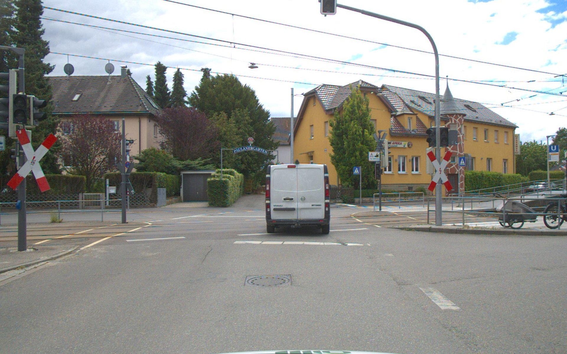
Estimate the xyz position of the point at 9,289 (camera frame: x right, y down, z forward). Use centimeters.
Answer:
(-398, 157, 681)

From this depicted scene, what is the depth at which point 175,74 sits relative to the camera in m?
68.5

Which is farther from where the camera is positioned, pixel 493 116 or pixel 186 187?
pixel 493 116

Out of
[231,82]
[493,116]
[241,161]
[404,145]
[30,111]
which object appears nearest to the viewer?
[30,111]

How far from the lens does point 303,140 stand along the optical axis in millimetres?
48282

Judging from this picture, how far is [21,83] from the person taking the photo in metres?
28.7

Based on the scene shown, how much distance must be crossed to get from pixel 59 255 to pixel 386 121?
3724cm

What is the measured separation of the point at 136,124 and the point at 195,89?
46.0 ft

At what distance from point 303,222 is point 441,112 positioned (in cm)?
3893

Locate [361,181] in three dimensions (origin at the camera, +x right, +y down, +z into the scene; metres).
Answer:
(5.87, 0.59, 38.09)

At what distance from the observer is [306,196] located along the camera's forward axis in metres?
13.0

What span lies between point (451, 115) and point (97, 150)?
33094 mm

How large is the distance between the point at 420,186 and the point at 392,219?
87.8ft

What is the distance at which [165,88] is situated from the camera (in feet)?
225

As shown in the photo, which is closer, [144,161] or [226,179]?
[226,179]

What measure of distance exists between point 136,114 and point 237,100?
13.3 m

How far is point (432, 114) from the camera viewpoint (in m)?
46.6

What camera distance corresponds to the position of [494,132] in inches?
2255

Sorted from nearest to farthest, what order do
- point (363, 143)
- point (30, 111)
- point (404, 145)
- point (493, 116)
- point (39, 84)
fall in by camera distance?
point (30, 111), point (39, 84), point (363, 143), point (404, 145), point (493, 116)

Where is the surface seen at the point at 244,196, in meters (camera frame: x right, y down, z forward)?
(-4.50, 2.16, 49.11)

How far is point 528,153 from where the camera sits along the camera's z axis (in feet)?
216

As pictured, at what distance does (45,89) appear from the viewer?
30.2 meters
